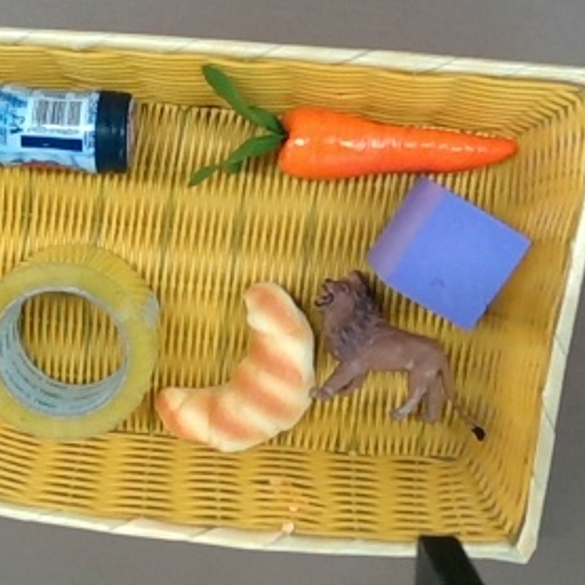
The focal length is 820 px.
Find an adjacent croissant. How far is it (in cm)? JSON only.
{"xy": [267, 395], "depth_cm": 50.0}
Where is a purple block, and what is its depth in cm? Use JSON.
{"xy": [446, 254], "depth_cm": 45.8}
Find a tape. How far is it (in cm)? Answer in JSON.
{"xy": [55, 410], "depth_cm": 49.3}
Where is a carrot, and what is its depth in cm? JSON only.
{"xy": [319, 142], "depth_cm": 46.7}
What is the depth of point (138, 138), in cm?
49.9
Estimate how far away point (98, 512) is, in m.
0.48
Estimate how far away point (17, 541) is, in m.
0.56
